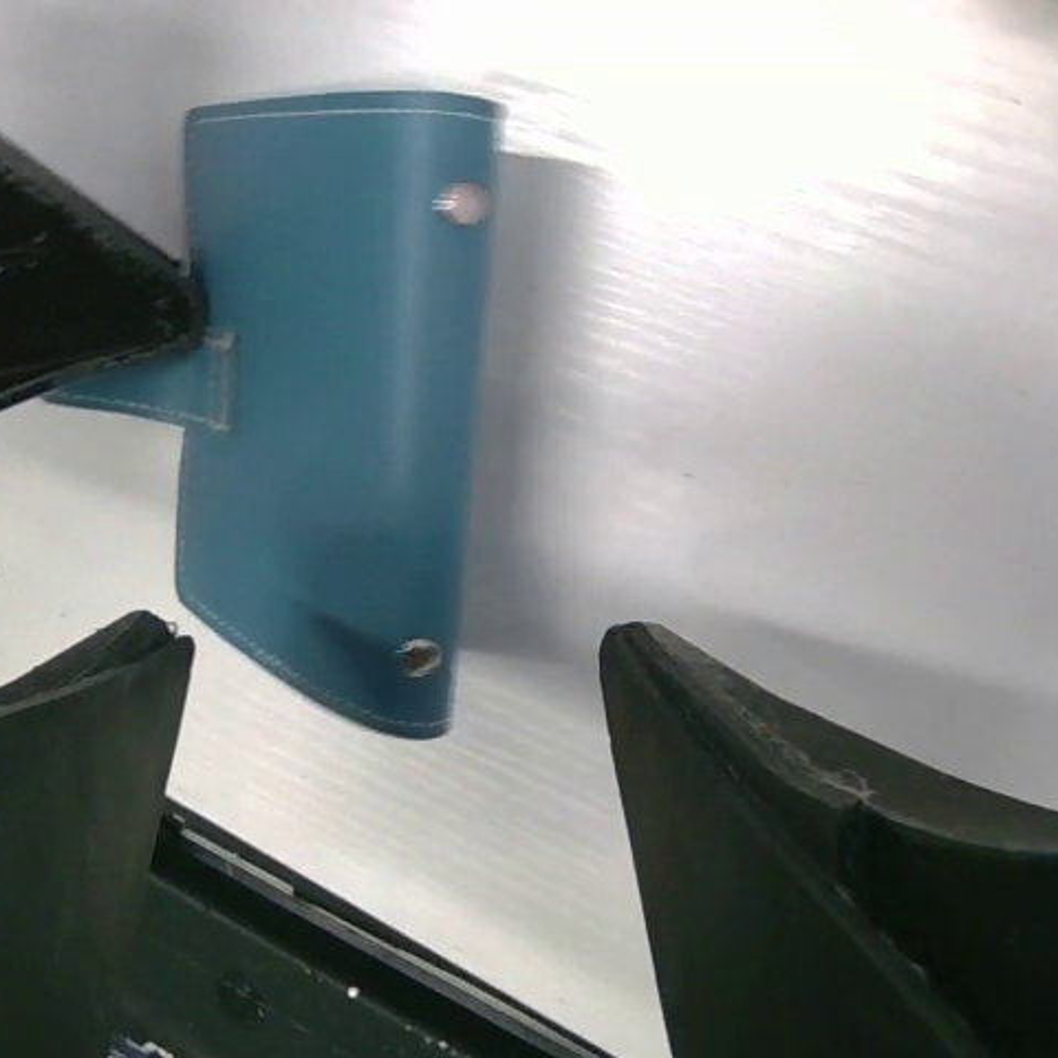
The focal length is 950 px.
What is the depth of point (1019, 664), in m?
0.157
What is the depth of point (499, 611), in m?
0.193
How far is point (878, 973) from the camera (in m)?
0.065
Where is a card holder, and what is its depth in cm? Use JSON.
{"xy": [320, 397], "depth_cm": 16.3}
